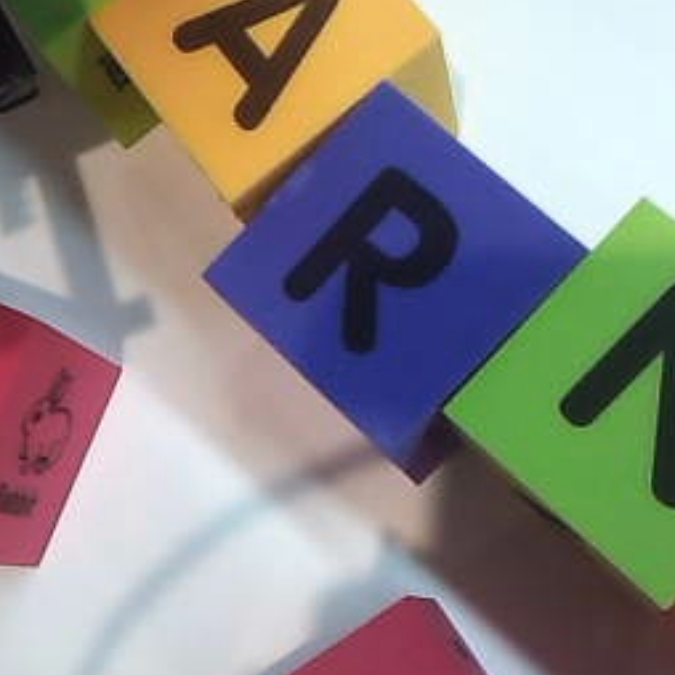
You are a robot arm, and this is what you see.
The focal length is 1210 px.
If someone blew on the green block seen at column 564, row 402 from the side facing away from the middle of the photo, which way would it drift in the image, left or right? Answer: Left.
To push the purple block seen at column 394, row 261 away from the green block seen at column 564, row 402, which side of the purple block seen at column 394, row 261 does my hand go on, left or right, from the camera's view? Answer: Right.
